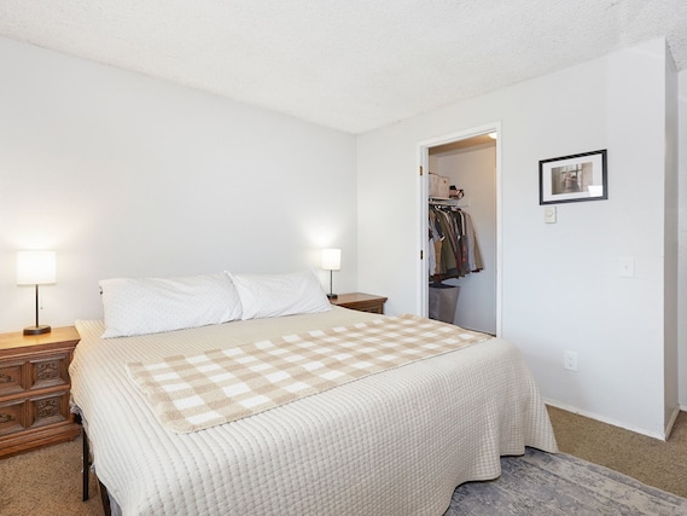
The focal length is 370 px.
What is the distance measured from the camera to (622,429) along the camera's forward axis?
2359 millimetres

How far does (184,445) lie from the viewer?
0.96 meters

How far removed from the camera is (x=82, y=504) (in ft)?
5.25

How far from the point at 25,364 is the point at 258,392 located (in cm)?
158

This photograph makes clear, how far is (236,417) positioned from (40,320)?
2.00 m

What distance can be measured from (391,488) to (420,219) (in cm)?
253

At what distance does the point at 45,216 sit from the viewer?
2274 mm

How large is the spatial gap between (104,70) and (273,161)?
1.38m

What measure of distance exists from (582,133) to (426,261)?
155 cm

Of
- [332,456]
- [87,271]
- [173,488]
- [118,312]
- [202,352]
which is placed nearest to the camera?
[173,488]

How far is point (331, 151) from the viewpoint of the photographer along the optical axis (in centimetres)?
380

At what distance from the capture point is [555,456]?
2012 mm

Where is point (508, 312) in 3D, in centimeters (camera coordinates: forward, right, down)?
(288, 125, 41)

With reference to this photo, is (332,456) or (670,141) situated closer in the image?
(332,456)

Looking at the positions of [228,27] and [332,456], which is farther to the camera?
[228,27]

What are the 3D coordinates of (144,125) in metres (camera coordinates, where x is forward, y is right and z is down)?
(2.64, -1.44, -0.96)

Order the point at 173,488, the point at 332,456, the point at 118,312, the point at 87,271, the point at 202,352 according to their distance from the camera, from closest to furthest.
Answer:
the point at 173,488
the point at 332,456
the point at 202,352
the point at 118,312
the point at 87,271

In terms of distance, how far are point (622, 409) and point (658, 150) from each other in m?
1.57

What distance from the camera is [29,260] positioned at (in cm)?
204

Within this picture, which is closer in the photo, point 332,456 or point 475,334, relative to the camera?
point 332,456

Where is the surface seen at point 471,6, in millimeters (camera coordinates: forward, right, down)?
(1897, 639, -1261)

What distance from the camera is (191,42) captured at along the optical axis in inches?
85.8

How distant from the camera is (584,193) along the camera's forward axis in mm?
2481
